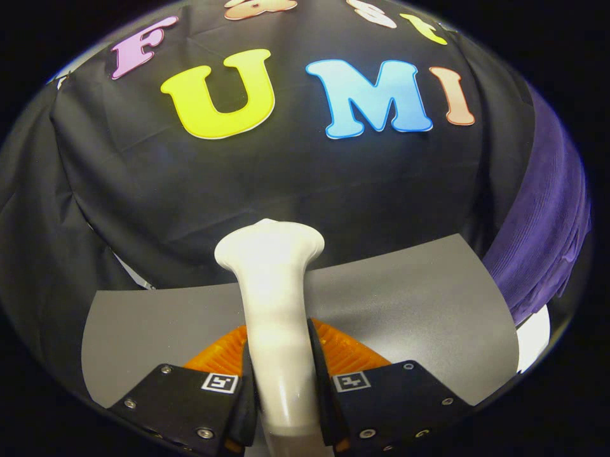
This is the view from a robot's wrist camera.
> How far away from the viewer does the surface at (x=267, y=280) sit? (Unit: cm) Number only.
13
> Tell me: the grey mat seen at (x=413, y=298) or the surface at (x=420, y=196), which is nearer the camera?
grey mat seen at (x=413, y=298)
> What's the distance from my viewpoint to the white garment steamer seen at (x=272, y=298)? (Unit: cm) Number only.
12
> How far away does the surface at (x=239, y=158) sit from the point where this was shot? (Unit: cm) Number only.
54
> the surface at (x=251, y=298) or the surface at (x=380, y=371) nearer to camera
surface at (x=380, y=371)
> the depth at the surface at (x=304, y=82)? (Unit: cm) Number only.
44
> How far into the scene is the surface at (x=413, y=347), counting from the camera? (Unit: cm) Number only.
12
